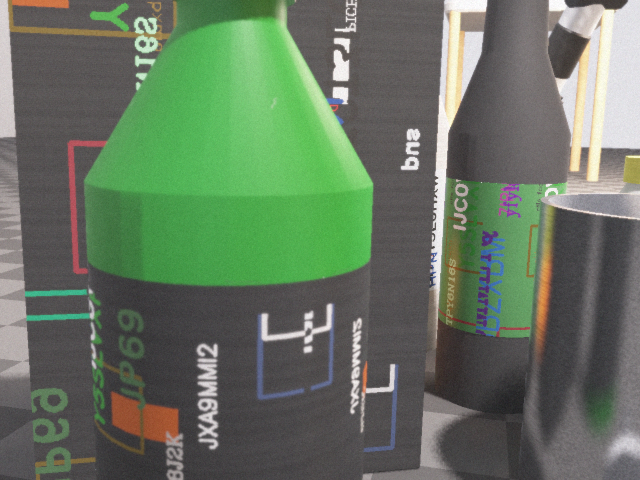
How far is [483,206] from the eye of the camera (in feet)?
1.04

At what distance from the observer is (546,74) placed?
1.035 feet

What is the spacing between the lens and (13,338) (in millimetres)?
427

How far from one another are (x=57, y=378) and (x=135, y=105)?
0.13 metres

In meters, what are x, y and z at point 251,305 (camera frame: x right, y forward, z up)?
(-0.014, 0.136, -0.013)

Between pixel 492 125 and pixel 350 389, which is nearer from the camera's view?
pixel 350 389

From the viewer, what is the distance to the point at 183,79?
142mm

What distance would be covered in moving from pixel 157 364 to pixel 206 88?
0.193ft

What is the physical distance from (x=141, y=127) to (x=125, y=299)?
3.7cm

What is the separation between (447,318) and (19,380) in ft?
0.76

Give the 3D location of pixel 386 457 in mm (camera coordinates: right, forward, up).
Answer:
(27, 273, -89)

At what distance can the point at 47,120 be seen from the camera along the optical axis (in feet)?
0.73

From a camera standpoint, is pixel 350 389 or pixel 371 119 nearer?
pixel 350 389

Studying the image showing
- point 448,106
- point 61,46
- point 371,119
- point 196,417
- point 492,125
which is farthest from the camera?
point 448,106

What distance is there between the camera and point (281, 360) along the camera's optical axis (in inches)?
5.51

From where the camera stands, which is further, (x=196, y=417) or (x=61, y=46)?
(x=61, y=46)

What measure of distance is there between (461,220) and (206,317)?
0.21 meters

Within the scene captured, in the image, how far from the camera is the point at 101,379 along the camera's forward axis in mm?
151

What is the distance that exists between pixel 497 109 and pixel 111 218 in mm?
222

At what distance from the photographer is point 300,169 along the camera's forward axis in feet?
0.45

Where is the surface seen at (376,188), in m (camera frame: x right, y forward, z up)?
(0.021, 0.251, 0.020)

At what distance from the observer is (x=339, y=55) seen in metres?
0.24

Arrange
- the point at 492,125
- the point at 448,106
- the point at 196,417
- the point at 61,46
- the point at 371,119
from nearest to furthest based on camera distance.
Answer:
the point at 196,417
the point at 61,46
the point at 371,119
the point at 492,125
the point at 448,106
